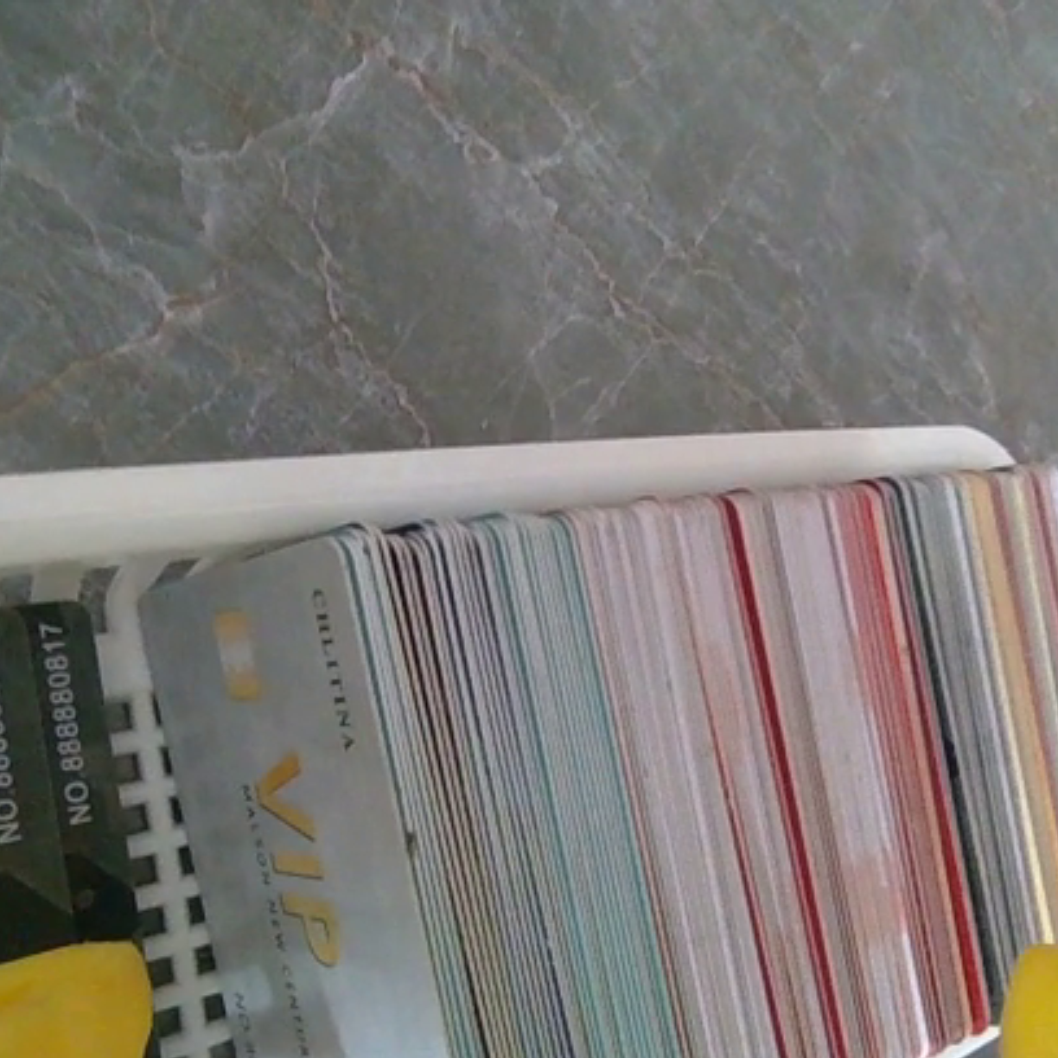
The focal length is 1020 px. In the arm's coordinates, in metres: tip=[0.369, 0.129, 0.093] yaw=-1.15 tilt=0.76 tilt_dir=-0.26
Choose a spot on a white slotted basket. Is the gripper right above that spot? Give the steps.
White slotted basket: pixel (260, 496)
Going straight down, the gripper lands at: (488, 954)
Offset right in the picture ~ -0.023 m
Offset up in the picture ~ 0.051 m
Picture right, in the arm's axes = (cos(yaw), sin(yaw)) = (cos(-1.15), sin(-1.15)) = (0.408, -0.913)
Picture up, in the arm's axes = (-sin(yaw), cos(yaw)) = (0.913, 0.408)
Move = offset right * picture right + offset up * picture up = -0.023 * (0.408, -0.913) + 0.051 * (0.913, 0.408) = (0.037, 0.042) m
Target = tip + move = (0.369, 0.129) + (0.037, 0.042) = (0.406, 0.171) m
Length of the move = sqrt(0.037**2 + 0.042**2) = 0.056 m
Lined up (within 0.02 m)? 0.056 >= 0.02, so no
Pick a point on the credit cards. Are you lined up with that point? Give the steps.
Credit cards: pixel (724, 831)
Going straight down, the gripper lands at: (488, 954)
Offset right in the picture ~ 0.033 m
Offset up in the picture ~ 0.012 m
Picture right, in the arm's axes = (cos(yaw), sin(yaw)) = (cos(-1.15), sin(-1.15)) = (0.408, -0.913)
Picture up, in the arm's axes = (-sin(yaw), cos(yaw)) = (0.913, 0.408)
Move = offset right * picture right + offset up * picture up = 0.033 * (0.408, -0.913) + 0.012 * (0.913, 0.408) = (0.024, -0.025) m
Target = tip + move = (0.369, 0.129) + (0.024, -0.025) = (0.393, 0.104) m
Length of the move = sqrt(0.024**2 + (-0.025)**2) = 0.035 m
Lined up (within 0.02 m)? 0.035 >= 0.02, so no
